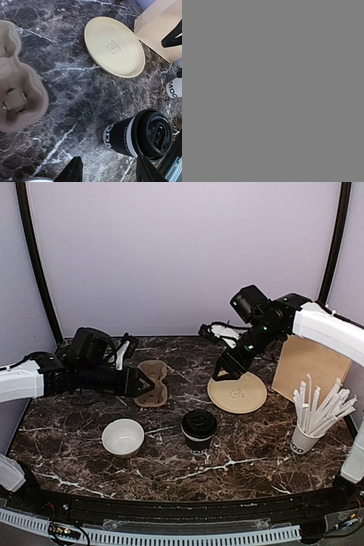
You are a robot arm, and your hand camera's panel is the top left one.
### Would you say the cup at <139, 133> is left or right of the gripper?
That's right.

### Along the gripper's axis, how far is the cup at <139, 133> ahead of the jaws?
Something like 3.1 inches.

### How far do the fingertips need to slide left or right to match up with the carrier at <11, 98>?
Close to 6.9 inches to the left.

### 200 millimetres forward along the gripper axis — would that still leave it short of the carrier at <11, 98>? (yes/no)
no

